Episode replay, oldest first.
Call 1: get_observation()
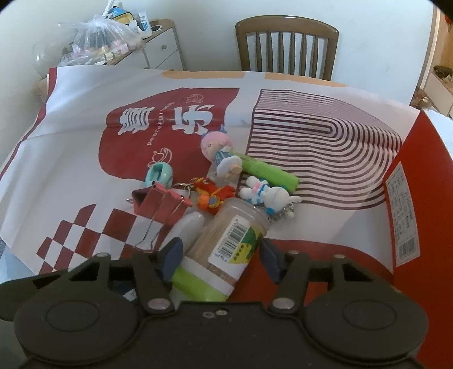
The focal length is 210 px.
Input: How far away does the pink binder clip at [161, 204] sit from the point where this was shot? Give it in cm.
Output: It's 18.1 cm away.
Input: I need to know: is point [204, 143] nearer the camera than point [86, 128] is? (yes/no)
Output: yes
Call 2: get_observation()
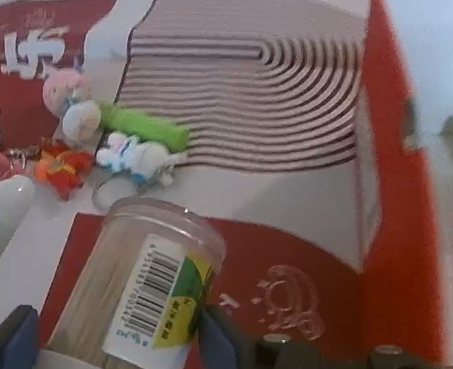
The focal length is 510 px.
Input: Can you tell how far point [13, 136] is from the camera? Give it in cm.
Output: 35.8 cm from the camera.
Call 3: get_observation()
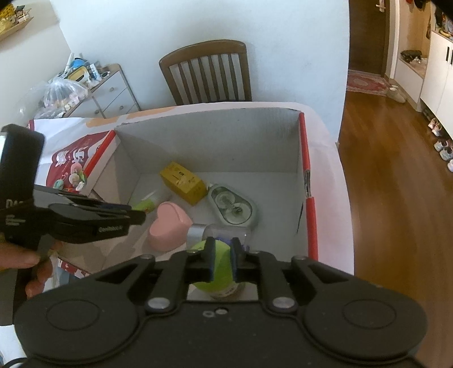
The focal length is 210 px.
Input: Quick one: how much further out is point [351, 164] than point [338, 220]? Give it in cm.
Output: I'd say 98.4 cm.
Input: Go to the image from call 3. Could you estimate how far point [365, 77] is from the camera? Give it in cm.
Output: I'd say 183.1 cm.
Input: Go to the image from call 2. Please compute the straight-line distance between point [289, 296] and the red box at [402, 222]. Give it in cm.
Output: Roughly 8.8 cm in a straight line.
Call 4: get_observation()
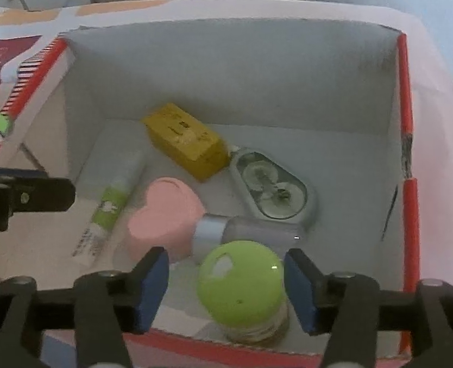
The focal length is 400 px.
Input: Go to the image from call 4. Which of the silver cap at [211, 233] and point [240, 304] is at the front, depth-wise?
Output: Point [240, 304], by the look of it.
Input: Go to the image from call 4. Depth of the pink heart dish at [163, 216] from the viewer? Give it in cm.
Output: 29.8 cm.
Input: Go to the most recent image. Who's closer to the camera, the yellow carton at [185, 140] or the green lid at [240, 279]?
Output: Should be the green lid.
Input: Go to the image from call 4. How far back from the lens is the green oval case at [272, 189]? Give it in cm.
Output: Roughly 30.2 cm.
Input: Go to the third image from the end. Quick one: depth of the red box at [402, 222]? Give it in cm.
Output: It's roughly 20.5 cm from the lens.
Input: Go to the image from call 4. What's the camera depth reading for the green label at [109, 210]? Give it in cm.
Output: Looks like 32.4 cm.
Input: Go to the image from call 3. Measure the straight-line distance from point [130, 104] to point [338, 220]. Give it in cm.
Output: Close to 135.5 cm.
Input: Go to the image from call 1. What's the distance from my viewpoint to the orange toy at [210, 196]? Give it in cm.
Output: It's roughly 20.8 cm from the lens.
